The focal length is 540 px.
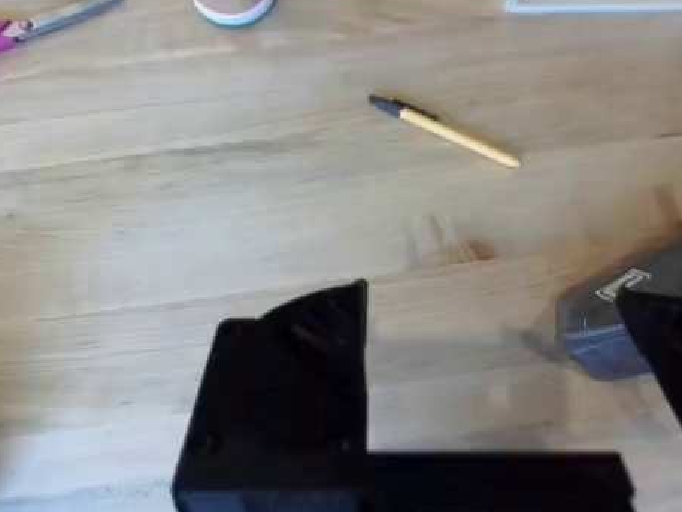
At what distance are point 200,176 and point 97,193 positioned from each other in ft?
0.305

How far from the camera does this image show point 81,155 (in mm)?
509

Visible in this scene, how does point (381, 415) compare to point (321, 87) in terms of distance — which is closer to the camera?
point (381, 415)

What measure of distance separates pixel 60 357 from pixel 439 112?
1.276 ft

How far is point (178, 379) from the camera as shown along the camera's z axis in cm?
45.3

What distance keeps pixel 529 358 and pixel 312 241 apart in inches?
8.09

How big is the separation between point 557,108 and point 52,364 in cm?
49.0

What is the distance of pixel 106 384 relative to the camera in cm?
45.8

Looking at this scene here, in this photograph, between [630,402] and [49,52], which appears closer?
[630,402]

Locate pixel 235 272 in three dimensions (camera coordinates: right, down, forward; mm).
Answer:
(-90, 14, 470)

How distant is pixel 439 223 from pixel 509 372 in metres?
0.137

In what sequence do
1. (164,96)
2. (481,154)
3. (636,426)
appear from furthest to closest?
(164,96)
(481,154)
(636,426)

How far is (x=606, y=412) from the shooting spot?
16.60 inches

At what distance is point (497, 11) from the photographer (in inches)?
20.32

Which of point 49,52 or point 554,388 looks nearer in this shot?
point 554,388

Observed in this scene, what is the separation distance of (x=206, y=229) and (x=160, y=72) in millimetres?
164

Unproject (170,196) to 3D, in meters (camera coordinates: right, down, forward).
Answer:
(-0.150, -0.053, 0.492)

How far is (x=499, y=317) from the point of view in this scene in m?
0.444

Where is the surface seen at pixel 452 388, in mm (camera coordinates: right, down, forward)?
(91, 108, 435)

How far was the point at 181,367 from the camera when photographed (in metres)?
0.455

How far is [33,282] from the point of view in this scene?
0.483m

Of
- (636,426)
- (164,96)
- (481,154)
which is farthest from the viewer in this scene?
(164,96)

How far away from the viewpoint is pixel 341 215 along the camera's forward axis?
47.5cm
